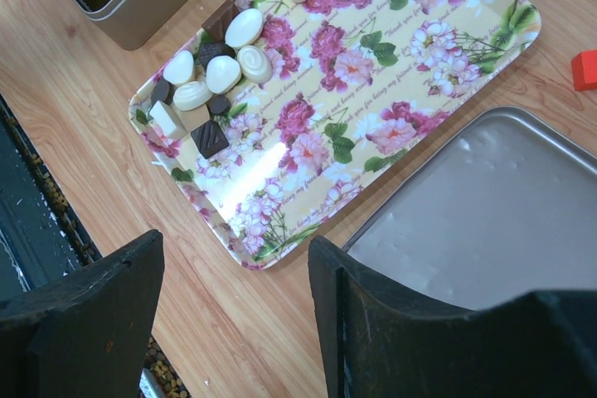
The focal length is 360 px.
Q1. Would packing the red block at pixel (583, 68) away shrink the tally of items right of the gripper in the camera's view?
A1. yes

Q2. A person faces the camera. To push the chocolate at pixel (207, 136) toward the red block at pixel (583, 68), which way should they slide it, their left or right?
A2. left

